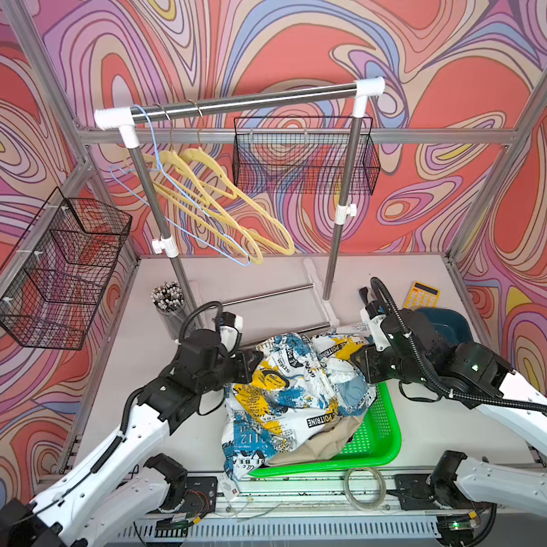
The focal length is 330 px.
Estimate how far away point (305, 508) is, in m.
0.740
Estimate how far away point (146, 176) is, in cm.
59.0
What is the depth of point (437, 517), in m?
0.728
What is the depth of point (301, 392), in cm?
75.1
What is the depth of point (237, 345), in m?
0.644
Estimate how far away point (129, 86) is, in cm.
83.4
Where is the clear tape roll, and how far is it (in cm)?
(348, 496), 73.2 cm
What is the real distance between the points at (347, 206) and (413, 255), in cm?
62.1
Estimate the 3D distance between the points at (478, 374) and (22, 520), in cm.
59.6
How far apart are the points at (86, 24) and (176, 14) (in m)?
0.198
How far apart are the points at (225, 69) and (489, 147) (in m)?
0.754
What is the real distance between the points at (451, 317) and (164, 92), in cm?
99.6
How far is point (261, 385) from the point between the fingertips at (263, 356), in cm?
6.7
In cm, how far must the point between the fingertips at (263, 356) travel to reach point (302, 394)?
12.6
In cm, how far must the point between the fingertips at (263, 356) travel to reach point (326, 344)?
17.6
